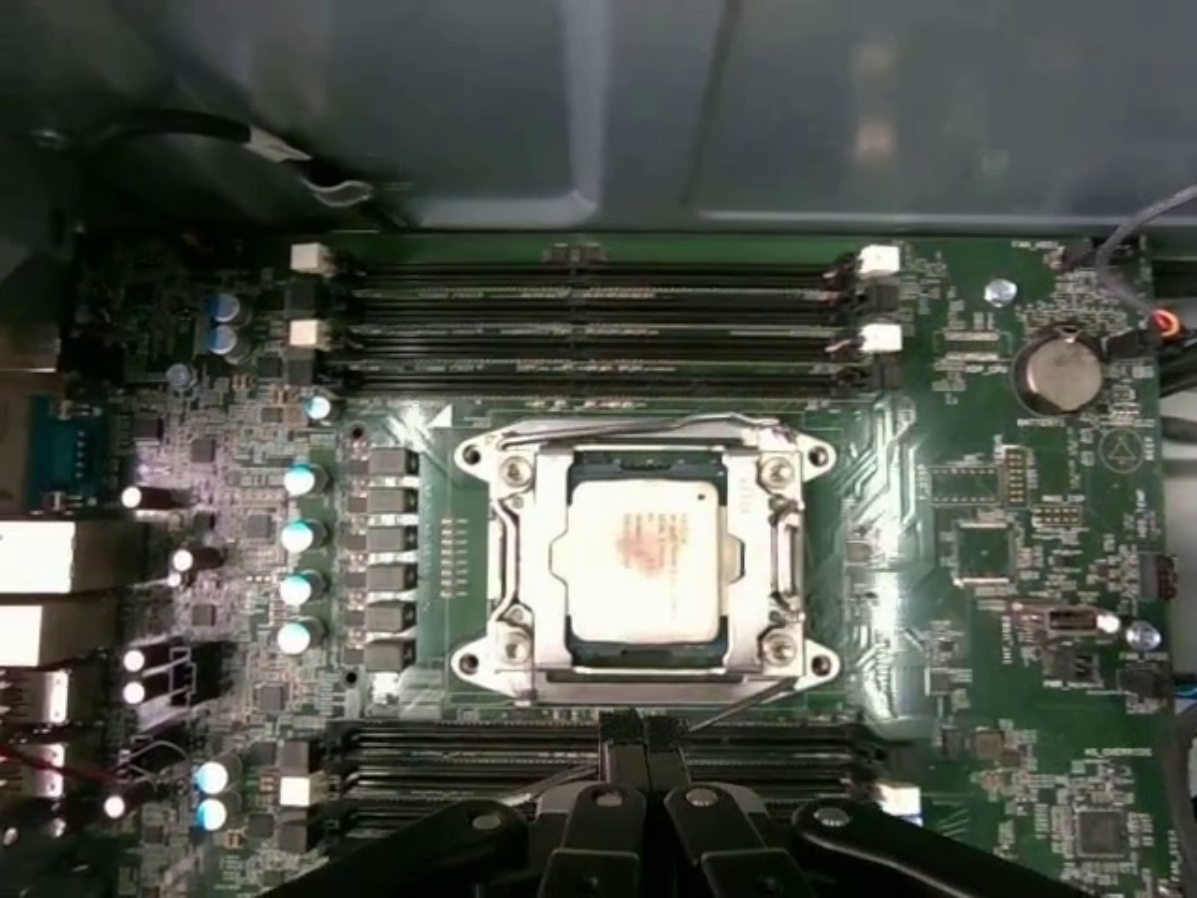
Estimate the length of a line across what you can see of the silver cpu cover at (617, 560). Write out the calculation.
Actual size ≈ 8.2 cm
Opposite edges: (489, 563), (801, 557)
Size in pixels = sqrt((801 - 489)^2 + (563 - 557)^2) = 312 px
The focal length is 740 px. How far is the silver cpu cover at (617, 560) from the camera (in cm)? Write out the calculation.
Depth = focal length * actual size / size in pixels = 740 * 8.2 / 312 = 19.4 cm
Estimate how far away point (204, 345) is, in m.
0.205
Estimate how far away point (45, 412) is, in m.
0.194
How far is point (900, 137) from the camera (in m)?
0.159
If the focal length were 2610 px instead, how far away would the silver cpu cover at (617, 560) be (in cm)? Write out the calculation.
Depth = focal length * actual size / size in pixels = 2610 * 8.2 / 312 = 68.6 cm
